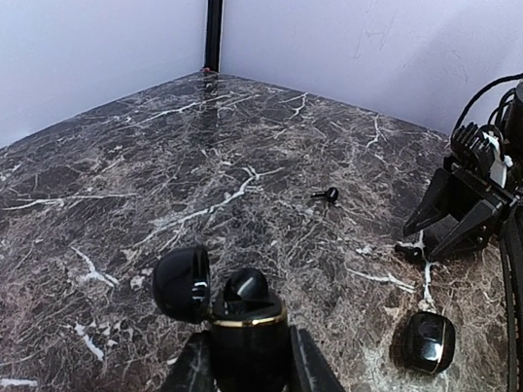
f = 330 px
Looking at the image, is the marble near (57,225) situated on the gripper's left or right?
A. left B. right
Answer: A
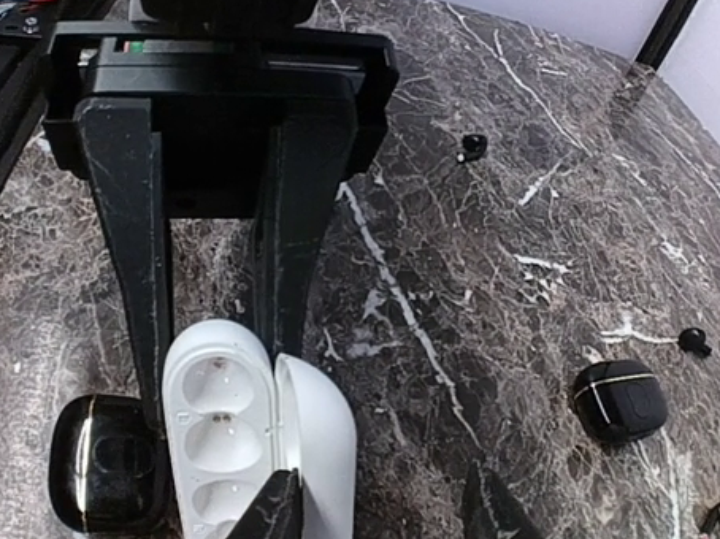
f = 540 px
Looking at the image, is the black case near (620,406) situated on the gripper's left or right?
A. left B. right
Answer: B
